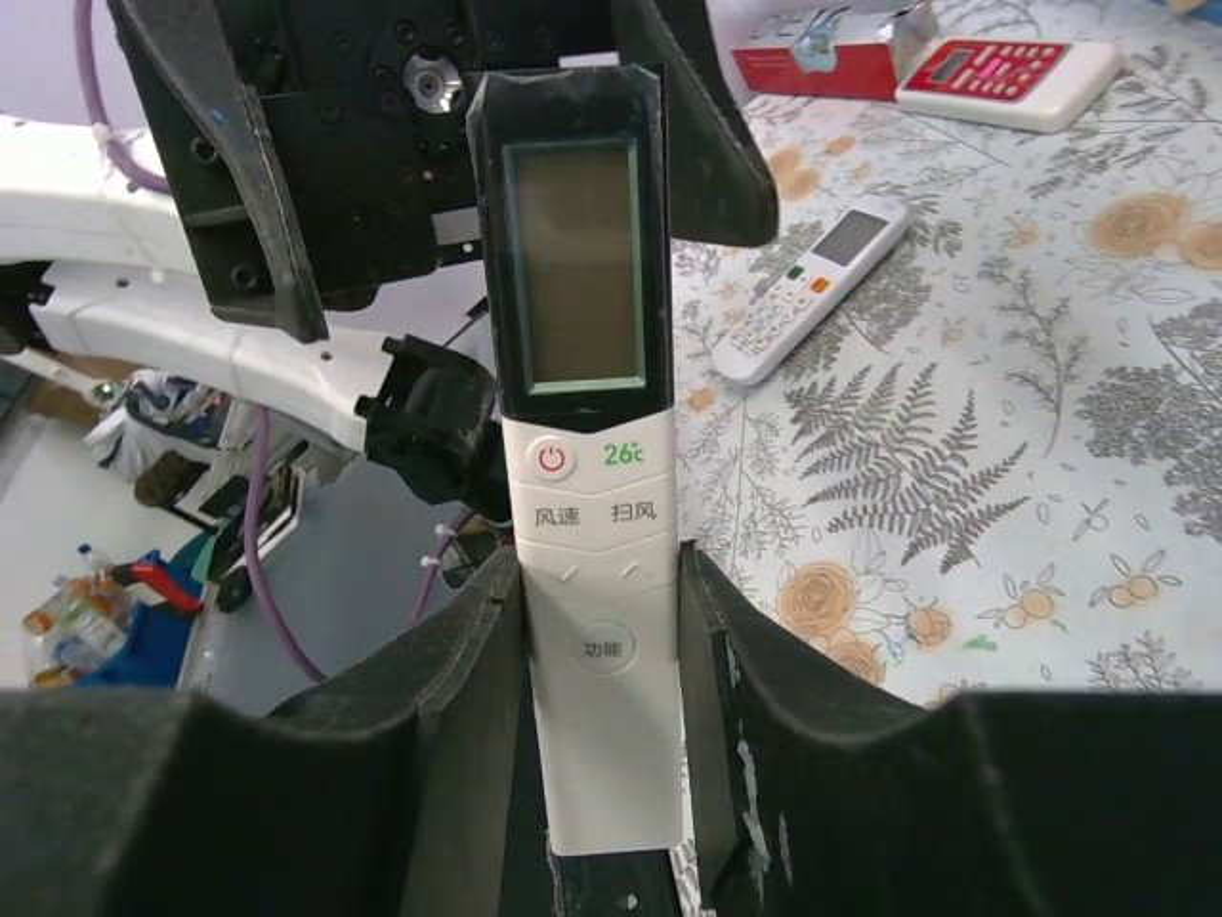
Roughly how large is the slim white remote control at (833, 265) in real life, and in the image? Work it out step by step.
Actual size ≈ 14.4 cm
Edges: (726, 376), (897, 201)
Size in pixels = √((897 − 726)² + (376 − 201)²) = 245 px
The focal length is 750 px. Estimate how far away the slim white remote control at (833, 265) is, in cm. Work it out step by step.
Distance from the camera = focal length × actual size / size in pixels = 750 × 14.4 / 245 = 44.1 cm
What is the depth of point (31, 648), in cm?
208.8
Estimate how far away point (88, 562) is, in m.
2.206
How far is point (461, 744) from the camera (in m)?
0.082
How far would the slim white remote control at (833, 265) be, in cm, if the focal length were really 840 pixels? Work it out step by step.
Distance from the camera = focal length × actual size / size in pixels = 840 × 14.4 / 245 = 49.4 cm
